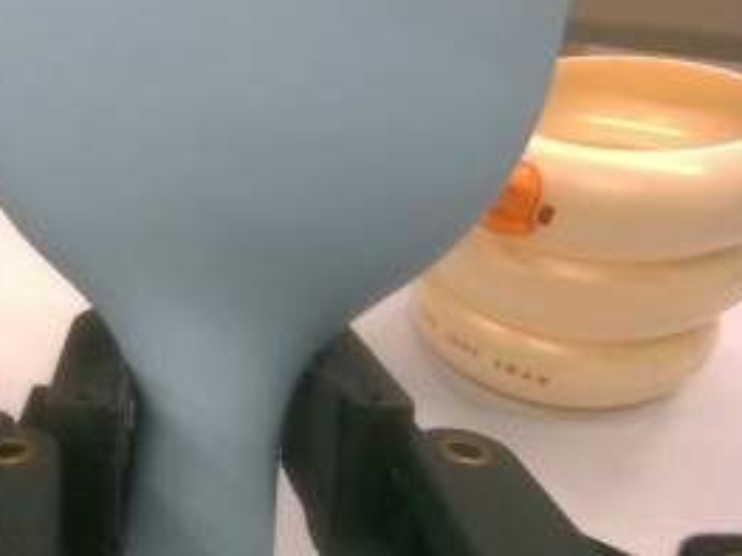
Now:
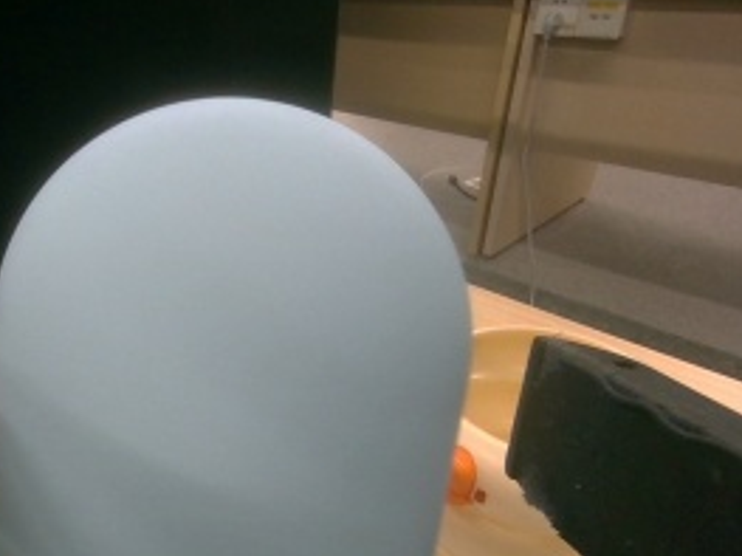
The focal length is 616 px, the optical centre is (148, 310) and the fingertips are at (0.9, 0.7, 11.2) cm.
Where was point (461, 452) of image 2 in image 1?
[528, 168]
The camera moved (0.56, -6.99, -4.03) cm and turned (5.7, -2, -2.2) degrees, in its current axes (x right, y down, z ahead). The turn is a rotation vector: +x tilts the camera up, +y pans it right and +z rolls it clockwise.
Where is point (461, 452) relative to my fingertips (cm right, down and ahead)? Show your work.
Same point in image 1: (528, 168)
Lens distortion: small
Corrected for the turn = (528, 168) rotated by (-5.7, 2, 2.2) degrees = (556, 244)
Parallax in y = 244 − 452 = -208 px
Pixels from centre = 244 − 310 = -66 px
Depth = (focal length × move down − pixels from centre × move ahead) / parallax = (616 × (-6.99) − (-66) × (-4.03)) / (-208) = (-4305.84 − 265.98) / (-208) = -4571.82 / (-208) = 22.0 cm
Right of the camera = (x − centre x) × depth / focal length = (461 − 148) × 22.0 / 616 = 11.2 cm
Down from the camera = (y − centre y) × depth / focal length = (452 − 310) × 22.0 / 616 = 5.1 cm
Offset = (right, down, depth) − fingertips = (11.2, 5.1, 22.0) − (0.9, 0.7, 11.2) = (10.3, 4.4, 10.8) cm
Between the fingers? no
